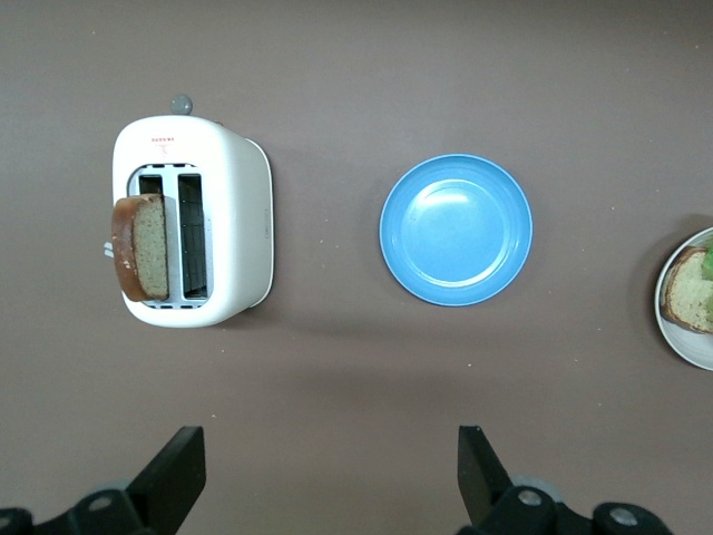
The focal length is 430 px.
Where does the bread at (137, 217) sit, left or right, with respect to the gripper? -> left
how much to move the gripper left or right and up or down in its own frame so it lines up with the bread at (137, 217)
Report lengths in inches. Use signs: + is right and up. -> [-8, 4]
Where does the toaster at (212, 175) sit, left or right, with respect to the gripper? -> left
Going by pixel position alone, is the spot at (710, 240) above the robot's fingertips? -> yes
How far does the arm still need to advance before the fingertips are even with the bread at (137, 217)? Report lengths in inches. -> 9
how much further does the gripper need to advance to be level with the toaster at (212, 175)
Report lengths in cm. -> 28
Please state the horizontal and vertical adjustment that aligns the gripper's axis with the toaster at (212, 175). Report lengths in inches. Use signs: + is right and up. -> [-6, 5]
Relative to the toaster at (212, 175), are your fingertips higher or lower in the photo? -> lower
